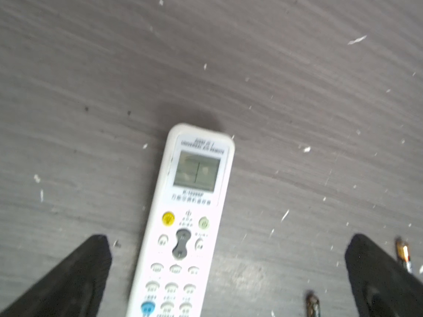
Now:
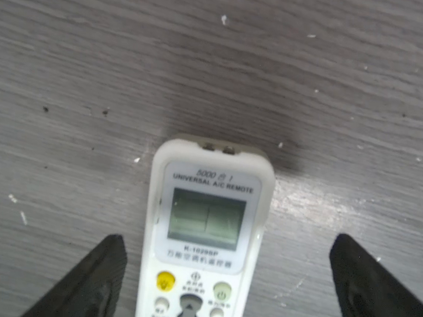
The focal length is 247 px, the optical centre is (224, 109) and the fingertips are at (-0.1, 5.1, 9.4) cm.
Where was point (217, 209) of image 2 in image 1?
[203, 165]
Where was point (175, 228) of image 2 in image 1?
[177, 180]
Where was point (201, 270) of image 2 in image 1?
[192, 208]
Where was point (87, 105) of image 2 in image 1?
[117, 108]
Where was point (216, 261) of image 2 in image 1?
[201, 201]
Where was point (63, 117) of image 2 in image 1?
[98, 115]
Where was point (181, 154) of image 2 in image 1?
[186, 129]
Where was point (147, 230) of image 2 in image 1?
[160, 180]
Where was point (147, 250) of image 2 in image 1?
[158, 195]
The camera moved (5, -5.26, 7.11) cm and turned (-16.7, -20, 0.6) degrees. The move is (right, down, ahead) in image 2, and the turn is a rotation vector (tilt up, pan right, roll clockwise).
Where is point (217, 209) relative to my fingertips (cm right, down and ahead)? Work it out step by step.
In image 1: (203, 165)
Lens distortion: small
Without the rotation = (203, 165) rotated by (16.7, 20, -0.6) degrees = (291, 92)
Disparity in y = 92 - 209 = -117 px
Pixels from centre = 92 - 109 = -17 px
Depth = (focal length * move down - pixels from centre * move ahead) / disparity = (247 * (-5.26) - (-17) * 7.11) / (-117) = (-1299.22 - (-120.87)) / (-117) = -1178.35 / (-117) = 10.1 cm
Right of the camera ≈ -0.3 cm
Down from the camera ≈ 3.8 cm
Offset = (right, down, depth) - fingertips = (-0.3, 3.8, 10.1) - (-0.1, 5.1, 9.4) = (-0.2, -1.3, 0.7) cm
If I closed now, would that point be between the fingertips? maybe
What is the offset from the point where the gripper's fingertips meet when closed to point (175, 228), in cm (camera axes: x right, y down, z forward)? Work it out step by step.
In image 1: (177, 180)
Lens distortion: small
Without the rotation = (177, 180) rotated by (16.7, 20, -0.6) degrees = (265, 105)
Disparity in y = 105 - 228 = -123 px
Pixels from centre = 105 - 109 = -4 px
Depth = (focal length * move down - pixels from centre * move ahead) / disparity = (247 * (-5.26) - (-4) * 7.11) / (-123) = (-1299.22 - (-28.44)) / (-123) = -1270.78 / (-123) = 10.3 cm
Right of the camera ≈ -2.1 cm
Down from the camera ≈ 4.7 cm
Offset = (right, down, depth) - fingertips = (-2.1, 4.7, 10.3) - (-0.1, 5.1, 9.4) = (-2.0, -0.4, 0.9) cm
If I closed now, would that point be between the fingertips? maybe
